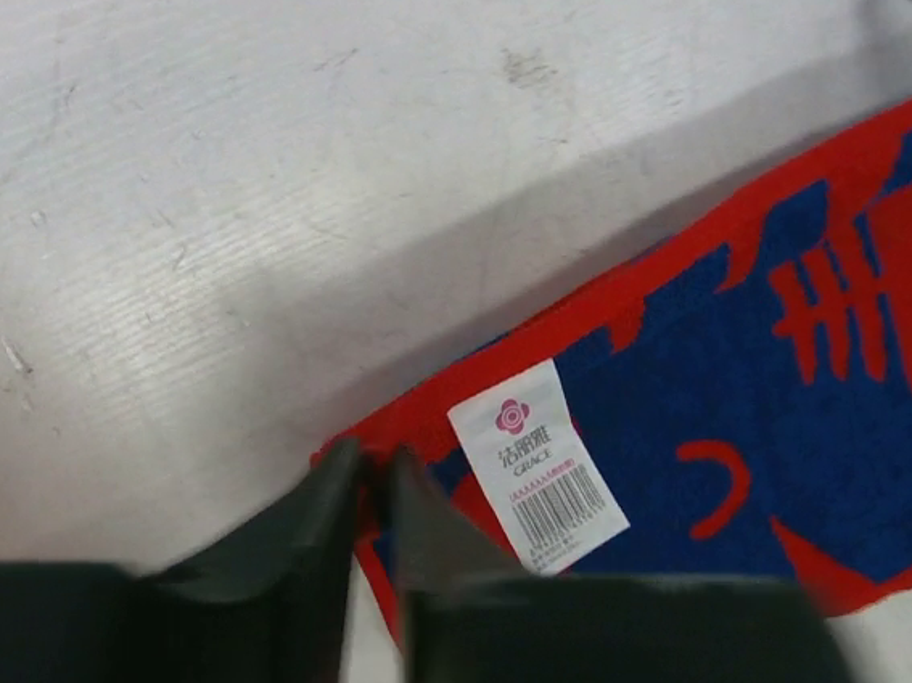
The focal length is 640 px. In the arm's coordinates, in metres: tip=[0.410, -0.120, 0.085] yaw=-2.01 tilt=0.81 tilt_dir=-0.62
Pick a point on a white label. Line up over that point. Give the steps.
White label: at (579, 515)
Going straight down, the gripper lands at: (344, 415)
Offset right in the image ≈ 0.088 m
Offset up in the image ≈ -0.038 m
Image right, in the arm's axes = (cos(yaw), sin(yaw)) = (cos(-2.01), sin(-2.01)) = (-0.425, -0.905)
Image up, in the arm's axes = (-sin(yaw), cos(yaw)) = (0.905, -0.425)
Move = offset right * image right + offset up * image up = 0.088 * (-0.425, -0.905) + (-0.038) * (0.905, -0.425) = (-0.072, -0.063) m
Goal = tip + move = (0.410, -0.120) + (-0.072, -0.063) = (0.338, -0.183) m
Distance to move = sqrt((-0.072)^2 + (-0.063)^2) = 0.096 m
Already lined up (within 0.02 m)? 0.096 >= 0.02, so no
